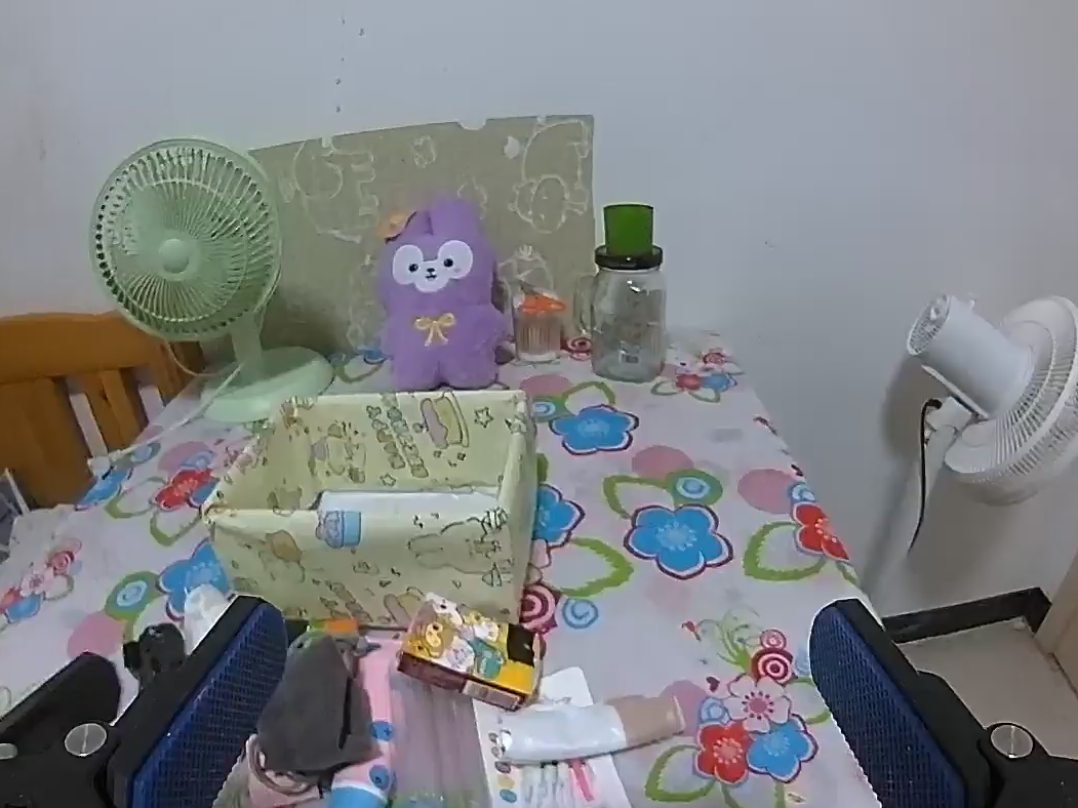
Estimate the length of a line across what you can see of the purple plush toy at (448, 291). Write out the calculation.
Actual size ≈ 12.7 cm
Endpoints: (379, 295), (491, 290)
Apparent size = √((491 - 379)² + (295 - 290)²) = 112 px
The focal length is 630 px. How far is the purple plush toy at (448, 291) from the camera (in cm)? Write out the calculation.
Depth = focal length × actual size / apparent size = 630 × 12.7 / 112 = 71.4 cm
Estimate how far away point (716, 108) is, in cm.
66.7
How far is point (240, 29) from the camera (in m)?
0.598
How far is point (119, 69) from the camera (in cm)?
60.0
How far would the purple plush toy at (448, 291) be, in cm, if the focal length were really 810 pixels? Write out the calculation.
Depth = focal length × actual size / apparent size = 810 × 12.7 / 112 = 91.8 cm
